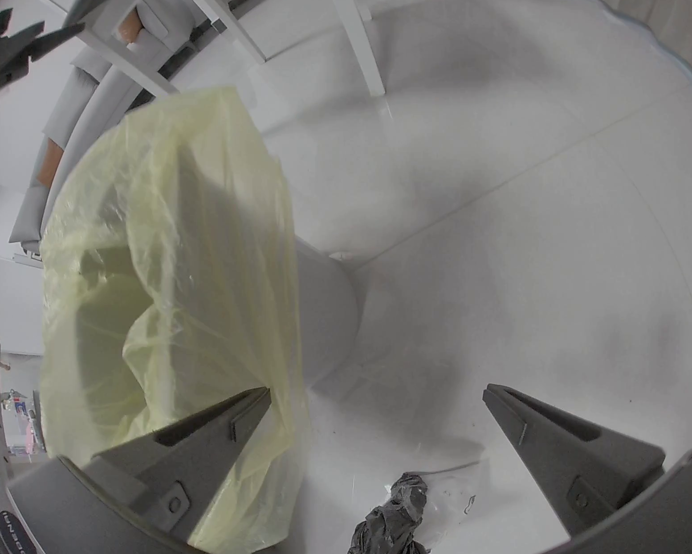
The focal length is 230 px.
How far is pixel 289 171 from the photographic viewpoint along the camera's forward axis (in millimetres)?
430

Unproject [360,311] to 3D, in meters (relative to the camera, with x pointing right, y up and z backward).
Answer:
(0.020, -0.048, -0.317)

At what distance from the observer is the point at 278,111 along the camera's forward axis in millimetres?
503

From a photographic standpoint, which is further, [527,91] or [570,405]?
[527,91]

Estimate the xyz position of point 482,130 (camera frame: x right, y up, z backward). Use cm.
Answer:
(21.4, 23.8, -29.6)

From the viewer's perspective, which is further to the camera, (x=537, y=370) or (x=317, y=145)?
(x=317, y=145)

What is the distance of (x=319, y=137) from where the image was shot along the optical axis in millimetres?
420

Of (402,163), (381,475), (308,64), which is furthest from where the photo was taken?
(308,64)

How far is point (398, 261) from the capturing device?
0.310m

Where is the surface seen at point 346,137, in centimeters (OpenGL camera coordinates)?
(-0.4, 26.0, -39.4)

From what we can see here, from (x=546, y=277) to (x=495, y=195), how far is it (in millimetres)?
131

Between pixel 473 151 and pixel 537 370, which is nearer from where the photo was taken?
pixel 537 370

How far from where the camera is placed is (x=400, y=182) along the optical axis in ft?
1.092

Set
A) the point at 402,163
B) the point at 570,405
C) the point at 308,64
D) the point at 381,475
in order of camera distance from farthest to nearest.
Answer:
the point at 308,64, the point at 402,163, the point at 381,475, the point at 570,405

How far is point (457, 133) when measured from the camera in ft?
1.023

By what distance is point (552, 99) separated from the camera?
9.93 inches

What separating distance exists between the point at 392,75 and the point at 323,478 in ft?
2.479

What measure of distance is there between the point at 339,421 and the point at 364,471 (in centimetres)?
8.1

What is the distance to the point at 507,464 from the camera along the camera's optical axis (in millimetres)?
201

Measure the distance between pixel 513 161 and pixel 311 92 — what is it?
479mm

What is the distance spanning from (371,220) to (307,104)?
0.365m

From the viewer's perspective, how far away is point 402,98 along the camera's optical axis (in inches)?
14.46

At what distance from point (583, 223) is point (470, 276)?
0.613ft
